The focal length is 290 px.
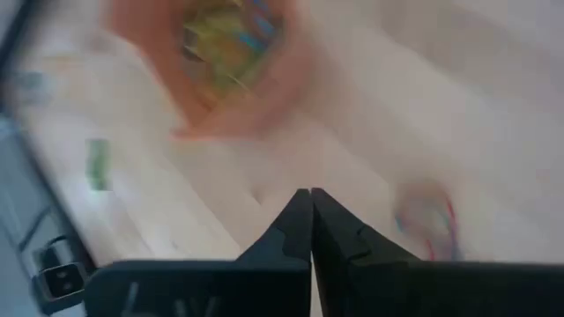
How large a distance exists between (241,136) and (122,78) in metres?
0.217

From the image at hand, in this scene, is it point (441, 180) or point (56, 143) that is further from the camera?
point (56, 143)

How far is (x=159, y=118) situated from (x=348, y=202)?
0.248m

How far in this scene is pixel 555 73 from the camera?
189 millimetres

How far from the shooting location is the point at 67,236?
40.5 cm

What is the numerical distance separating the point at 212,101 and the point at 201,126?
0.032 metres

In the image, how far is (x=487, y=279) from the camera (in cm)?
3.4

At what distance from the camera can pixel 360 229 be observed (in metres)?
0.072

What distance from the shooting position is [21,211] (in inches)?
18.47

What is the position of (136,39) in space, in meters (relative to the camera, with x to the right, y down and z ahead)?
(-0.151, -0.125, 0.299)

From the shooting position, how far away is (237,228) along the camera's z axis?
28.5 cm

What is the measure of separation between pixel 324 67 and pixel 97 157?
0.335 m

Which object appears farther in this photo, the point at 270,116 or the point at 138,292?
the point at 270,116

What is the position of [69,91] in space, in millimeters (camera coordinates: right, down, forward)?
(-330, -105, 444)

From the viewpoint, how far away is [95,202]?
0.388m

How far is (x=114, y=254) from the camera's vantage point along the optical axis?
36.2 centimetres

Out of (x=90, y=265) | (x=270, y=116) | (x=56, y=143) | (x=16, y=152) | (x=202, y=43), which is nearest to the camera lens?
(x=270, y=116)

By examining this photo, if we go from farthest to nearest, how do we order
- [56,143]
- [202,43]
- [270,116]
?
1. [56,143]
2. [202,43]
3. [270,116]

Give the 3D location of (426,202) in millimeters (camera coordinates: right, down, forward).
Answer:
(111, 34, 215)

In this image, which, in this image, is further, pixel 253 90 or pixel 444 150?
pixel 253 90

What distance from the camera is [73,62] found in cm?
44.7

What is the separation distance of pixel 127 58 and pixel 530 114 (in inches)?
17.37

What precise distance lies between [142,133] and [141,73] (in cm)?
8.1
